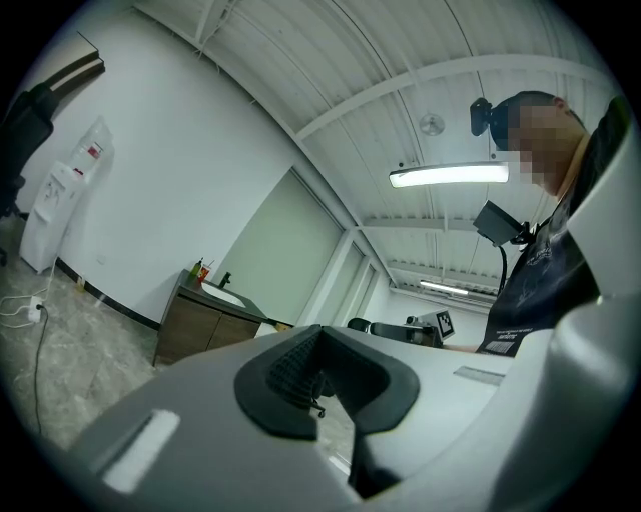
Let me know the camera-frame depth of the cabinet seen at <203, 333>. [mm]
~891 mm
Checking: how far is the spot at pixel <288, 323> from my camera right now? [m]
~2.255 m
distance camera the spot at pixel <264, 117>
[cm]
~143.3 cm
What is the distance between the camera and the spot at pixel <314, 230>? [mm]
~2430 mm
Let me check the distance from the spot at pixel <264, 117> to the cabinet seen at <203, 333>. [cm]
~236.7 cm
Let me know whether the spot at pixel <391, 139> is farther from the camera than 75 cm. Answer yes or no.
yes
